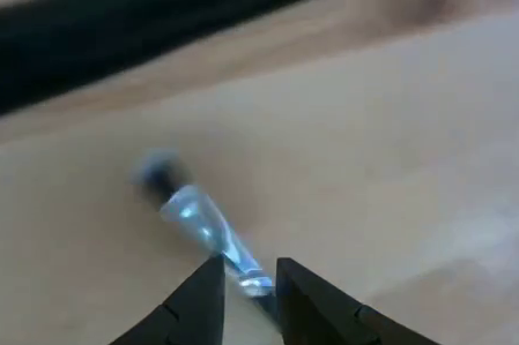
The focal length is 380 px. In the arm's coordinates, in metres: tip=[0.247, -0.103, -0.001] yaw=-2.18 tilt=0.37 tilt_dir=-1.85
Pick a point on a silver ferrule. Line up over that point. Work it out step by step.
Silver ferrule: at (188, 209)
Spot straight below the gripper: (232, 258)
Gap right in the picture ≈ -0.015 m
Gap up in the picture ≈ 0.018 m
Picture right, in the arm's axes = (cos(yaw), sin(yaw)) = (cos(-2.18), sin(-2.18)) = (-0.572, -0.820)
Picture up, in the arm's axes = (-sin(yaw), cos(yaw)) = (0.820, -0.572)
Move = gap right * picture right + gap up * picture up = -0.015 * (-0.572, -0.820) + 0.018 * (0.820, -0.572) = (0.023, 0.002) m
New position = tip + move = (0.247, -0.103) + (0.023, 0.002) = (0.270, -0.101) m
Distance to move = sqrt(0.023^2 + 0.002^2) = 0.023 m
Already lined up (within 0.02 m)? 0.023 >= 0.02, so no
